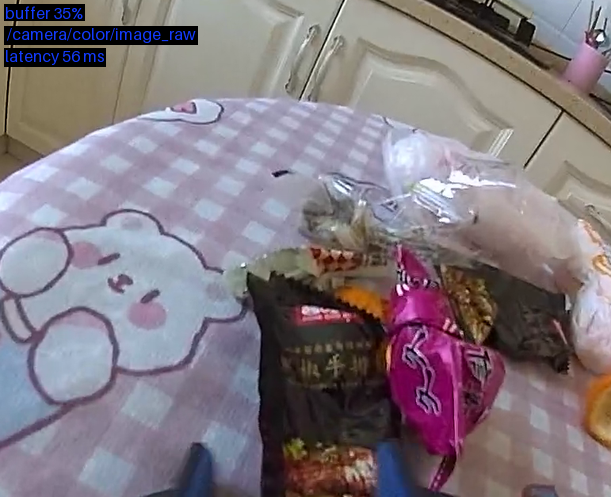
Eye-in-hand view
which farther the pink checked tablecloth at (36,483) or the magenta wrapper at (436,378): the magenta wrapper
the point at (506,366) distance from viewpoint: 20.5 cm
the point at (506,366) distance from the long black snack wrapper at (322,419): 11.6 cm
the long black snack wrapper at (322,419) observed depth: 12.9 cm
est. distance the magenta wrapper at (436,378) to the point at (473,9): 104.2 cm
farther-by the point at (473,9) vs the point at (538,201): 69.5 cm
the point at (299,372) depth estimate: 13.8 cm
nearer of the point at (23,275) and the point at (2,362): the point at (2,362)
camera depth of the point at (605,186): 73.1 cm
